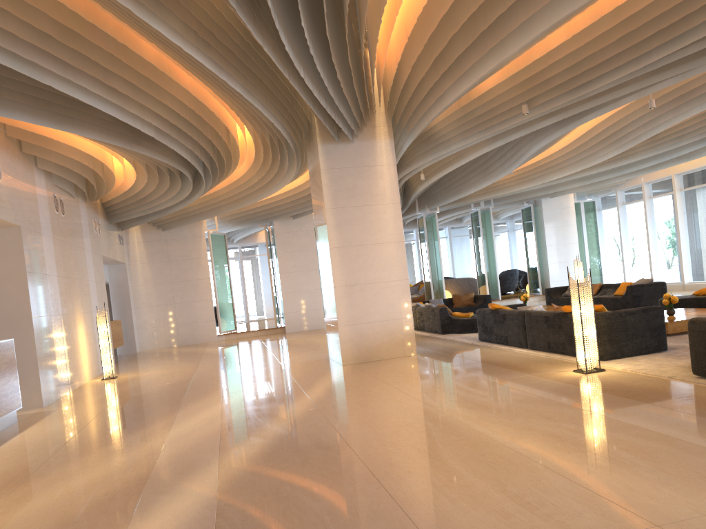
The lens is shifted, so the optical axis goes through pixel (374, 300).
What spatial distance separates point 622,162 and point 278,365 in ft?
33.3

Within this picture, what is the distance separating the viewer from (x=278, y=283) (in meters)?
19.6

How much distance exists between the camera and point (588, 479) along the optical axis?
137 inches

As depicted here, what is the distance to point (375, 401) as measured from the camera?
6453 mm

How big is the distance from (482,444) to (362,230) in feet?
19.3

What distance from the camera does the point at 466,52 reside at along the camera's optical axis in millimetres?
7019

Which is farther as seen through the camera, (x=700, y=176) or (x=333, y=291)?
(x=700, y=176)

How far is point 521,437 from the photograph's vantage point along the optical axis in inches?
177

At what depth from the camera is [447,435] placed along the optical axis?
477 centimetres

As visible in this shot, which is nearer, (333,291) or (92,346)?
(333,291)

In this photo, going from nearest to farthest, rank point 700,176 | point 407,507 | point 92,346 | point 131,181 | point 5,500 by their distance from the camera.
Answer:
point 407,507 < point 5,500 < point 92,346 < point 131,181 < point 700,176

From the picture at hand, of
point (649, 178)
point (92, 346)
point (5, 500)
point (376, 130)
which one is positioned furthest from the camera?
point (649, 178)

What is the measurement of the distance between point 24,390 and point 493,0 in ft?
26.0

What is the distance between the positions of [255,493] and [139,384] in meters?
7.02

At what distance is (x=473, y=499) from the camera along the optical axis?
3.38m

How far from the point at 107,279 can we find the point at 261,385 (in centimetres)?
1083

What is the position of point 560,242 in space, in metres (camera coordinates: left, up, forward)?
(-6.46, 2.01, 21.25)

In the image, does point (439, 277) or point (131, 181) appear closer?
point (131, 181)

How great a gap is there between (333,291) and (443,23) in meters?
4.45

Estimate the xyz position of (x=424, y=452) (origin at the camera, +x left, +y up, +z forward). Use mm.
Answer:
(-360, -1096, 4390)

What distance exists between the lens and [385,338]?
9.88 meters

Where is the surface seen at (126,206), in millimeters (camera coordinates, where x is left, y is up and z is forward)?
(6000, 2267, 14812)

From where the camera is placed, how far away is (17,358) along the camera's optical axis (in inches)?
341
